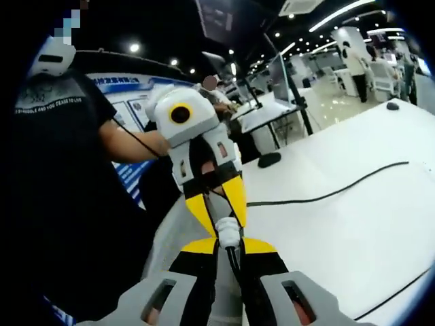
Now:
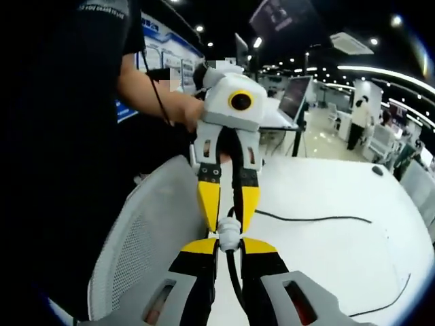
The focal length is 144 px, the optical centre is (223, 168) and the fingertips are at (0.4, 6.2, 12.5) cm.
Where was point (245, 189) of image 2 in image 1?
[226, 184]
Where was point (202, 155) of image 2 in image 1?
[181, 176]
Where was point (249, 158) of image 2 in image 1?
[221, 153]
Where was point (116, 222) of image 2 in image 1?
[150, 253]
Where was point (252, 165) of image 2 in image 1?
[225, 158]
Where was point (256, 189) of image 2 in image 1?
[238, 180]
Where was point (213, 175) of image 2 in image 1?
[195, 188]
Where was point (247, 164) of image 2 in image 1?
[220, 160]
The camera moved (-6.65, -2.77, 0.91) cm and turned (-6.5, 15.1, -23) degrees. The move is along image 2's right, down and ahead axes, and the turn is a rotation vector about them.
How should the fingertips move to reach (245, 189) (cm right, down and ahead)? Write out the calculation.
Match in image 1: (226, 184)
Lens distortion: small
Corrected for the turn = (226, 184) rotated by (6.5, -15.1, 23) degrees = (185, 160)
Shift in x = 185 - 245 = -60 px
Pixels from centre = 185 - 223 = -38 px
Depth = (focal length * move right - pixels from centre * move ahead) / shift = (144 * (-6.65) - (-38) * 0.91) / (-60) = (-957.6 - (-34.58)) / (-60) = -923.02 / (-60) = 15.4 cm
Right of the camera = (x - centre x) * depth / focal length = (245 - 223) * 15.4 / 144 = 2.4 cm
Down from the camera = (y - centre y) * depth / focal length = (189 - 168) * 15.4 / 144 = 2.2 cm
Offset = (right, down, depth) - fingertips = (2.4, 2.2, 15.4) - (0.4, 6.2, 12.5) = (2.0, -4.0, 2.9) cm
Is that point where the fingertips would close? no
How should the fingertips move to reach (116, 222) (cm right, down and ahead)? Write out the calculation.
Match in image 1: (150, 253)
Lens distortion: significant, but it mostly cancels in the depth
Corrected for the turn = (150, 253) rotated by (6.5, -15.1, 23) degrees = (68, 200)
Shift in x = 68 - 116 = -48 px
Pixels from centre = 68 - 223 = -155 px
Depth = (focal length * move right - pixels from centre * move ahead) / shift = (144 * (-6.65) - (-155) * 0.91) / (-48) = (-957.6 - (-141.05)) / (-48) = -816.55 / (-48) = 17.0 cm
Right of the camera ≈ -17.0 cm
Down from the camera ≈ 8.6 cm
Offset = (right, down, depth) - fingertips = (-17.0, 8.6, 17.0) - (0.4, 6.2, 12.5) = (-17.4, 2.4, 4.5) cm
Is that point where the fingertips would close? no
